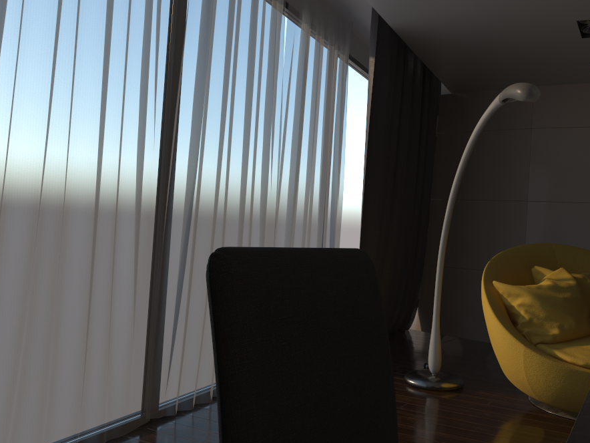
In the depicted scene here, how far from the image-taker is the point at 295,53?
13.3ft

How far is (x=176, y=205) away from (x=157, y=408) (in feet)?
3.25

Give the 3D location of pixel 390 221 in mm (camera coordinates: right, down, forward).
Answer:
(829, 0, 5026)

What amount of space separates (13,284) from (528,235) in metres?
4.44

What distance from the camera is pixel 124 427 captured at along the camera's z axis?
2.77 metres

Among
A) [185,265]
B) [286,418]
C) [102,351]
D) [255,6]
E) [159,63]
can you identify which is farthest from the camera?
[255,6]

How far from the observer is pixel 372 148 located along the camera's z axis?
447 centimetres

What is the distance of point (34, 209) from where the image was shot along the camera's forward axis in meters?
2.26

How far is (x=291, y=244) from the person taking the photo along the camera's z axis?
400cm

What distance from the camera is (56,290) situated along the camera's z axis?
2.39m

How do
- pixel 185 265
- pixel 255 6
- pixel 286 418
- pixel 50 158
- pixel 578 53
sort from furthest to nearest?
pixel 578 53
pixel 255 6
pixel 185 265
pixel 50 158
pixel 286 418

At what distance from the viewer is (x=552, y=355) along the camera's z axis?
3.12 m

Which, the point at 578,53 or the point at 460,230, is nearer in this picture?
the point at 578,53

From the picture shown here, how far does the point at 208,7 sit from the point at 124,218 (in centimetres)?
117

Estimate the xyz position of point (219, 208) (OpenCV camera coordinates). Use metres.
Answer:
(-0.41, -0.07, 3.35)

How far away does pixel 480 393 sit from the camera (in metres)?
3.69

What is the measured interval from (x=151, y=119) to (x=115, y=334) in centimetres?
98

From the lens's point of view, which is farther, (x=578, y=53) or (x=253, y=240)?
(x=578, y=53)

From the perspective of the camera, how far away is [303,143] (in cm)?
422

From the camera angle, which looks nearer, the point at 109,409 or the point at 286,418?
the point at 286,418

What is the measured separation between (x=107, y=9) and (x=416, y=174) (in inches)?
135

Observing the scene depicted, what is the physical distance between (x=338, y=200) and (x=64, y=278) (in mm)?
2648

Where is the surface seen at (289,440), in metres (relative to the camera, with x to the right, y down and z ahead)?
(-0.01, 0.23, 0.63)
